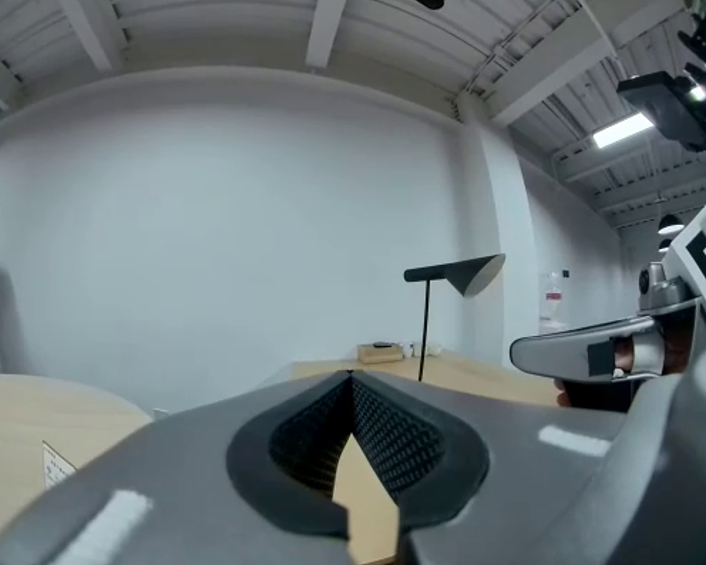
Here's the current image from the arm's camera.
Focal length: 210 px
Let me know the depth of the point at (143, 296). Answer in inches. 33.3
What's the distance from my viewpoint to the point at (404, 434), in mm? 66
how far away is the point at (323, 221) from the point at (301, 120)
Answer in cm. 70.9
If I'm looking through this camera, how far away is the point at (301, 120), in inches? 44.8
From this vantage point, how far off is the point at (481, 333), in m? 1.411
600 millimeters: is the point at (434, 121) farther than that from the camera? yes
